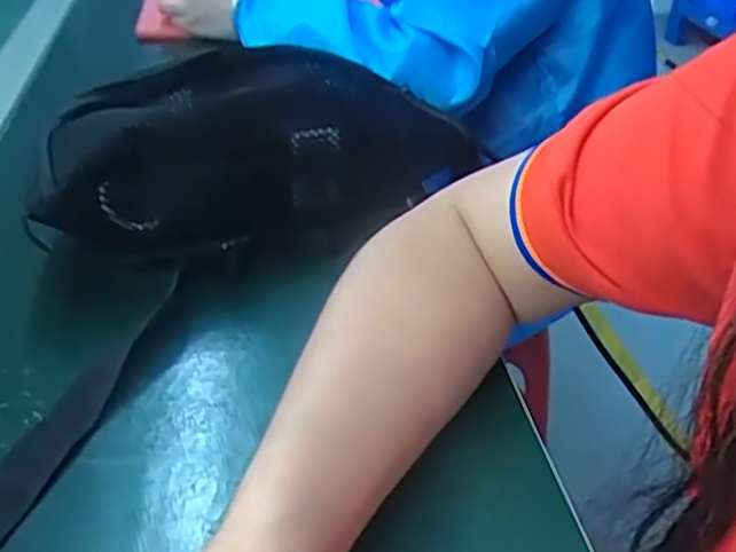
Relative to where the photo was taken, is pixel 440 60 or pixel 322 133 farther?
pixel 440 60

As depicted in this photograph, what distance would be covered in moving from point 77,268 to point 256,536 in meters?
0.241

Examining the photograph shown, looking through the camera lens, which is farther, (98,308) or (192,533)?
(98,308)

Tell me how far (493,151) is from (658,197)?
0.511 meters

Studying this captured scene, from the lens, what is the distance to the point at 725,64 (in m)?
0.259

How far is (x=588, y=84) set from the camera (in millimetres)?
763

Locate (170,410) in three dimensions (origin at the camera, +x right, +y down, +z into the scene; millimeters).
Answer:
(-90, 61, 348)

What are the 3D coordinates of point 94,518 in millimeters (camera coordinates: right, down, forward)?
(-107, 95, 300)

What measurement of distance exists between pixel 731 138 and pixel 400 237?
0.149 m

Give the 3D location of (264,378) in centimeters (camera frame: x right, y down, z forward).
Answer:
(-5.0, 4.9, 36.6)

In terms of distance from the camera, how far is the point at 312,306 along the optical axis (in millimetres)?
419

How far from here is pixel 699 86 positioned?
26.2 centimetres

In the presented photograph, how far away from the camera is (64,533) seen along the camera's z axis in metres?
0.294

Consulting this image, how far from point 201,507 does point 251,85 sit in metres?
0.271

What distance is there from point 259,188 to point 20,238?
13.7 centimetres

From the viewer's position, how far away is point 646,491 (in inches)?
13.96

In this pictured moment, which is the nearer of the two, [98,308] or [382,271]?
[382,271]

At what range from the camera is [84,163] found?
16.05 inches

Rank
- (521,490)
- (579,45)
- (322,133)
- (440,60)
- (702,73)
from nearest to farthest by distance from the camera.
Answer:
(702,73) < (521,490) < (322,133) < (440,60) < (579,45)

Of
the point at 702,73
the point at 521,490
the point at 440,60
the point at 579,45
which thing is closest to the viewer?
the point at 702,73

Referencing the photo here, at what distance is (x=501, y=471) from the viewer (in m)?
0.322

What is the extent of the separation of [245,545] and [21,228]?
25.0cm

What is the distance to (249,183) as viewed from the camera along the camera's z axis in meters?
0.463
